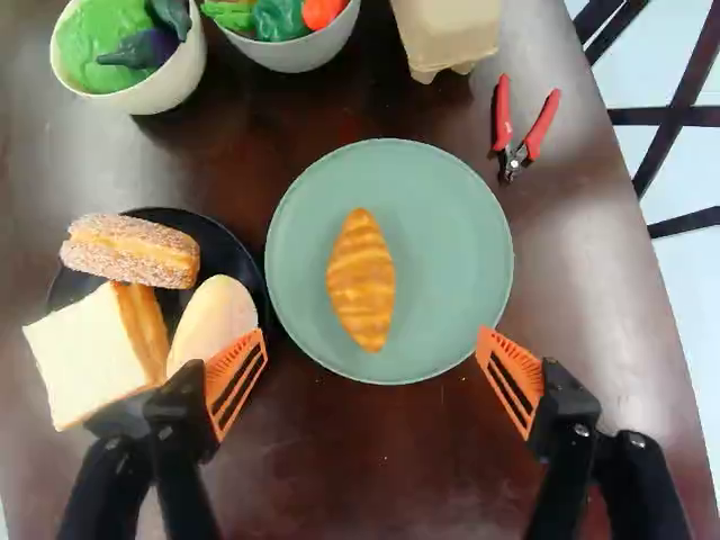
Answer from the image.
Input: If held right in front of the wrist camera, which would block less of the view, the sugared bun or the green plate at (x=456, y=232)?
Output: the sugared bun
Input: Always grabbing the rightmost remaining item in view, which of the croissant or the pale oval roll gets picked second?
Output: the pale oval roll
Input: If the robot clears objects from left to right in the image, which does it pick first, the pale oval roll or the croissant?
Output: the pale oval roll
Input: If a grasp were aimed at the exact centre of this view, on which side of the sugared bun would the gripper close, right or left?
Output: right
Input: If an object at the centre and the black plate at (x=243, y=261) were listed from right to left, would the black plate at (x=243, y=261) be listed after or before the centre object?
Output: after
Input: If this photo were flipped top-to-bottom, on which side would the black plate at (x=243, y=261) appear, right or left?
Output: left
